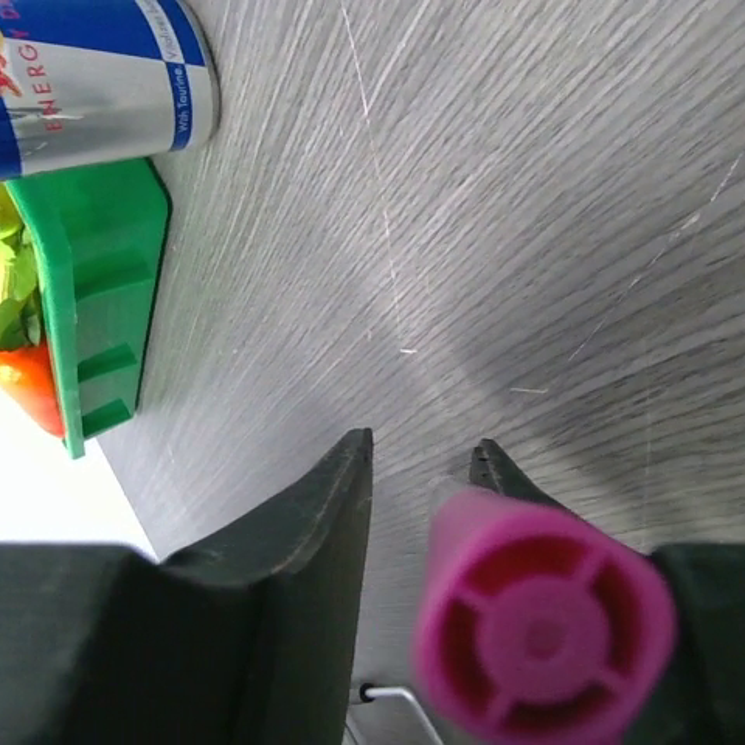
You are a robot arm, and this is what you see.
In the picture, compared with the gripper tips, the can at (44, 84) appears higher.
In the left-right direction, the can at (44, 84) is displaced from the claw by 11.0 cm to the left.
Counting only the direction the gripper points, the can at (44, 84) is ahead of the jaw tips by 9.4 cm.
